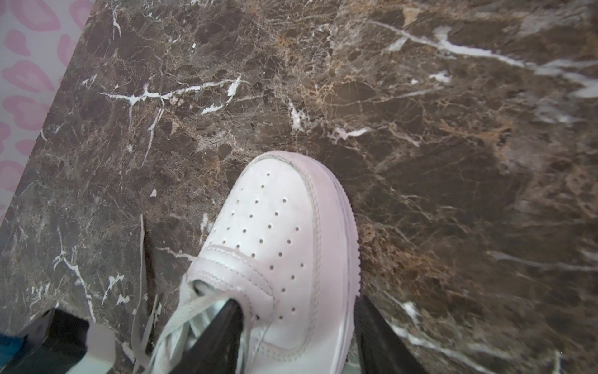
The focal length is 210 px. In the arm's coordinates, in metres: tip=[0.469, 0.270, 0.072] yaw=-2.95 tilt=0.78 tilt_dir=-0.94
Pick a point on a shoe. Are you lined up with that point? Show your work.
Shoe: at (277, 260)
Where the gripper would land if lowered straight down: (305, 300)
Offset right in the picture: about -0.011 m
Offset up in the picture: about 0.018 m
Picture right, in the arm's axes = (cos(yaw), sin(yaw)) = (cos(-2.95), sin(-2.95)) = (-0.982, -0.190)
Picture up, in the arm's axes = (-sin(yaw), cos(yaw)) = (0.190, -0.982)
Move = offset right * picture right + offset up * picture up = -0.011 * (-0.982, -0.190) + 0.018 * (0.190, -0.982) = (0.014, -0.016) m
New position = tip + move = (0.469, 0.270) + (0.014, -0.016) = (0.483, 0.254) m
Length of the move = sqrt(0.014^2 + (-0.016)^2) = 0.021 m
Lined up (within 0.02 m)? 0.021 >= 0.02, so no
